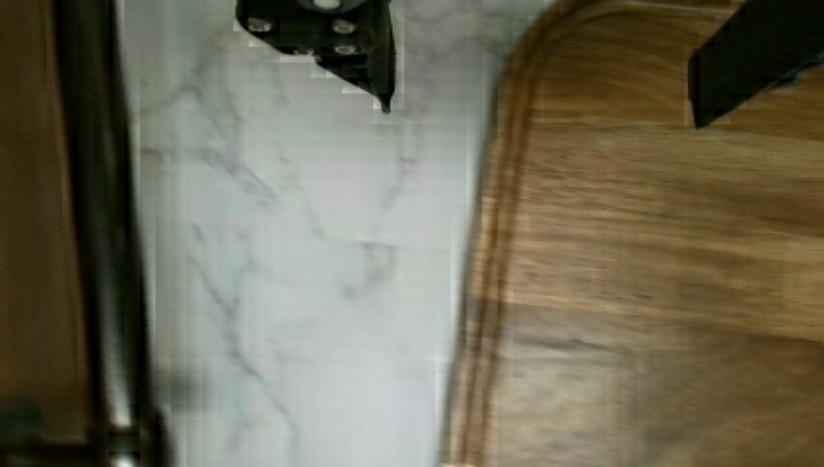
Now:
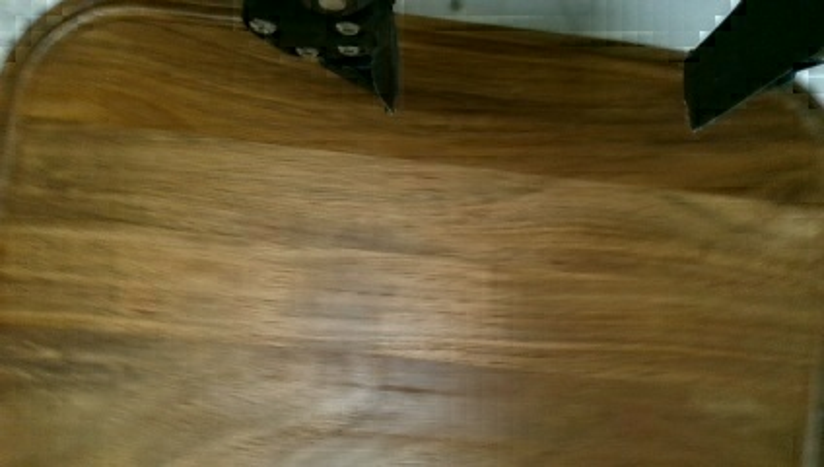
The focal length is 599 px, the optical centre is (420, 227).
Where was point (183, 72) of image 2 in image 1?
[675, 65]
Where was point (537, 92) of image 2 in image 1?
out of view
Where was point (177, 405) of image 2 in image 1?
[680, 388]
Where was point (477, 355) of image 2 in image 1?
out of view
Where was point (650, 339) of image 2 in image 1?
out of view
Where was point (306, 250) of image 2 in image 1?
[799, 239]
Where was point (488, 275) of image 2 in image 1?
out of view
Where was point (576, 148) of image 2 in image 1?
out of view
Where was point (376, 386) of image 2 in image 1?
out of view
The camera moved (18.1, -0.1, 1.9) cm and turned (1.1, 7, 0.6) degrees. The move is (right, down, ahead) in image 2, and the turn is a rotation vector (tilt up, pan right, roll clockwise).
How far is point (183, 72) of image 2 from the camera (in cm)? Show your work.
In image 1: (675, 65)
Lens distortion: small
With the camera's turn undone = (675, 65) rotated by (-1.1, -7, -0.6) degrees = (590, 82)
Disparity in x = 590 − 183 = 407 px
Pixels from centre = 590 − 420 = 170 px
Depth = (focal length × move right − pixels from centre × move ahead) ÷ disparity = (599 × 18.1 − 170 × 1.9) ÷ 407 = (10841.9 − 323) ÷ 407 = 10518.9 ÷ 407 = 25.8 cm
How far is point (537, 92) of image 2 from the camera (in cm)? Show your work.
In image 1: out of view, so can't triangulate
Estimated depth ≈ 27.5 cm
